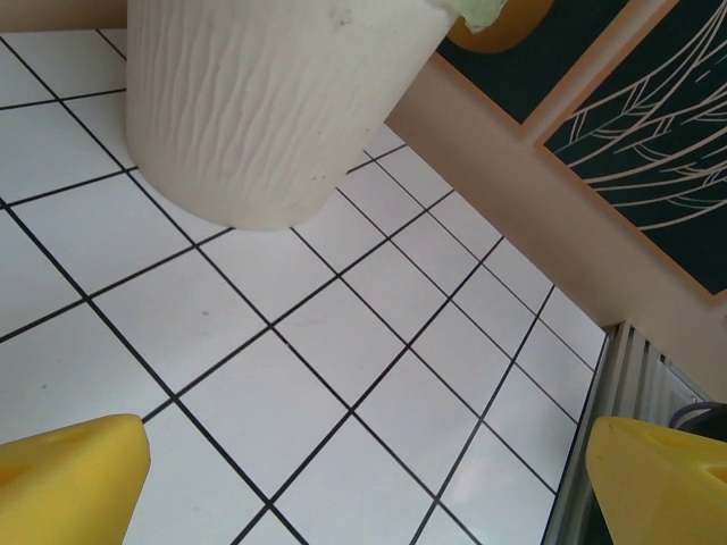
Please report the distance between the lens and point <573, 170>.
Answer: 63.1cm
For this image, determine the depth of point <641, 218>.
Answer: 61.0cm
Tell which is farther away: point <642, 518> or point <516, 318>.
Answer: point <516, 318>
